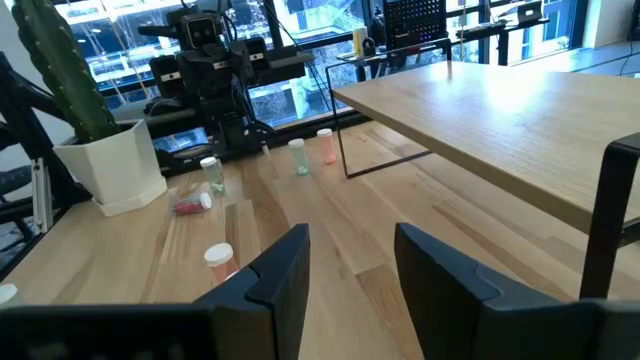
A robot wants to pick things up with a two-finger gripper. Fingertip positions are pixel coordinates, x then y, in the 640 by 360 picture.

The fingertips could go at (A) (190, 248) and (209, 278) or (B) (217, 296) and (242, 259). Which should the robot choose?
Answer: B

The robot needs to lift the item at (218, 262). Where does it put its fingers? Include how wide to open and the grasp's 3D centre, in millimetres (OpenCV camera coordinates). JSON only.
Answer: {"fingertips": [[205, 287], [249, 265]], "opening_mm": 46, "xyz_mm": [-98, 94, 319]}

